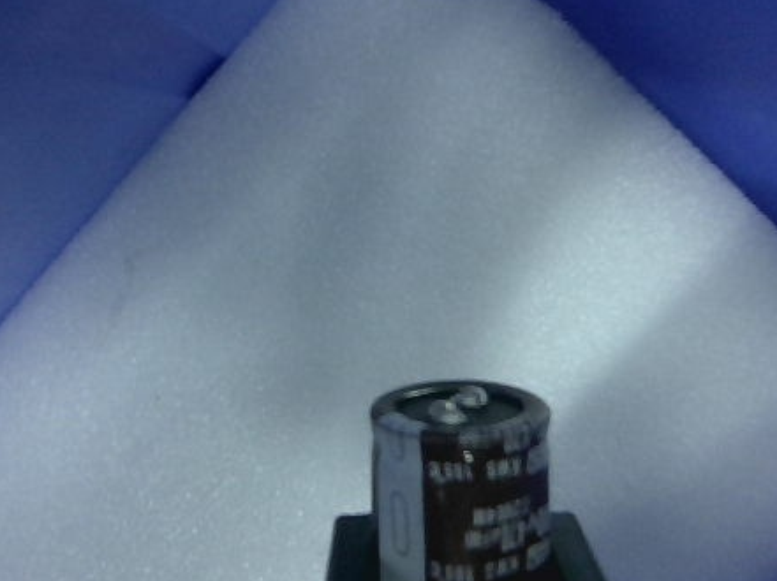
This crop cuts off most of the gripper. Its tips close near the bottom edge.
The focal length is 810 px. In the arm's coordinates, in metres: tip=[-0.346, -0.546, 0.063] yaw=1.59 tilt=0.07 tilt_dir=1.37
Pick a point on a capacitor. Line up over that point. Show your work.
Capacitor: at (462, 486)
Spot straight below the gripper: (455, 562)
Error right in the image ≈ -0.003 m
Error up in the image ≈ 0.026 m
Image right, in the arm's axes = (cos(yaw), sin(yaw)) = (cos(1.59), sin(1.59)) = (-0.019, 1.000)
Image up, in the arm's axes = (-sin(yaw), cos(yaw)) = (-1.000, -0.019)
Move = error right · image right + error up · image up = -0.003 · (-0.019, 1.000) + 0.026 · (-1.000, -0.019) = (-0.026, -0.003) m
Target = tip + move = (-0.346, -0.546) + (-0.026, -0.003) = (-0.372, -0.549) m
Length of the move = √((-0.026)² + (-0.003)²) = 0.026 m
Lined up already (within 0.02 m)? 0.026 ≥ 0.02, so no
